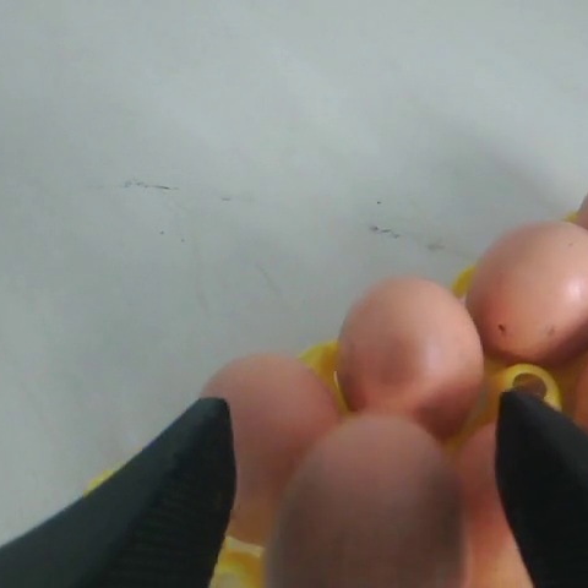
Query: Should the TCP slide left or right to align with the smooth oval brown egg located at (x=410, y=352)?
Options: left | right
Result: right
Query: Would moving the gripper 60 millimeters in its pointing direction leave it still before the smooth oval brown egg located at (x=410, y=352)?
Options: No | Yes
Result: No
